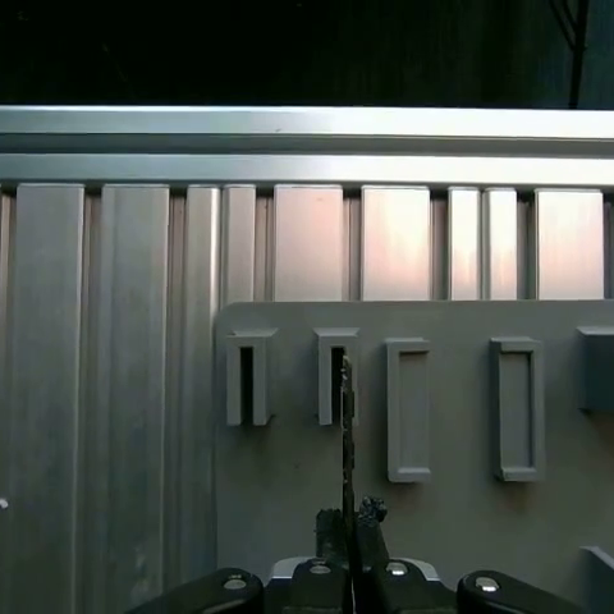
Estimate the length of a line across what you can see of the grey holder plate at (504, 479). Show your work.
Physical span ≈ 12.2 cm
Opposite edges: (454, 302), (454, 582)
Span in pixels = 582 − 302 = 280 px
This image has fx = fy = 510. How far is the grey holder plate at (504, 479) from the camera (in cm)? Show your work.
Depth = focal length × physical span / span in pixels = 510 × 12.2 / 280 = 22.2 cm
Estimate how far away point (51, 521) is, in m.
0.23
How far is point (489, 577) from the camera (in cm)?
10.7
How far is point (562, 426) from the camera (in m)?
0.22
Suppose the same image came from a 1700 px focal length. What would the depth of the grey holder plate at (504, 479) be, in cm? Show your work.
Depth = focal length × physical span / span in pixels = 1700 × 12.2 / 280 = 74.1 cm
